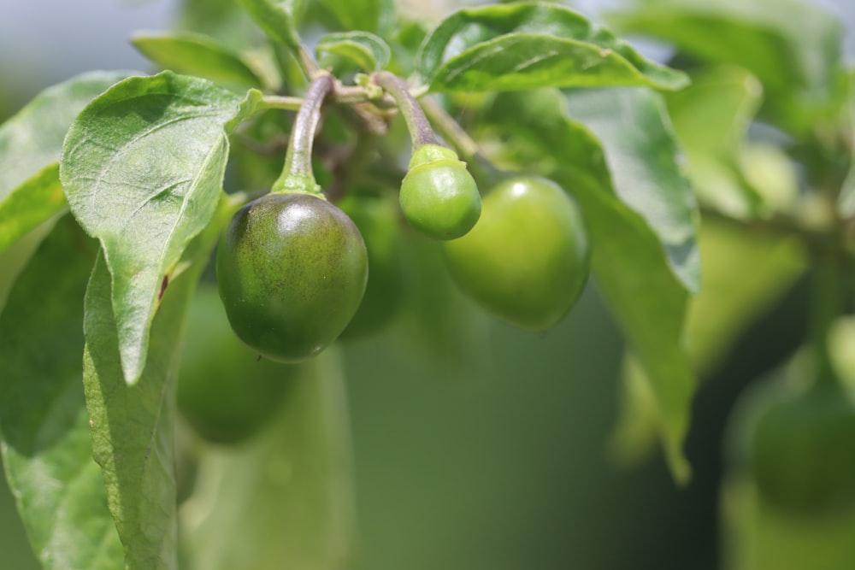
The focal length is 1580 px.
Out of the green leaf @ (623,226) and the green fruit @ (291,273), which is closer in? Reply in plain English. When the green leaf @ (623,226) and the green fruit @ (291,273) are compared by distance to the camera, the closer is the green fruit.
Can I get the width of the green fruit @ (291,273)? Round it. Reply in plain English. The green fruit @ (291,273) is approximately 2 centimetres in width.
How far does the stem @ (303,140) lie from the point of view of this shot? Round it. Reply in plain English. The stem @ (303,140) appears at a camera distance of 19 centimetres.
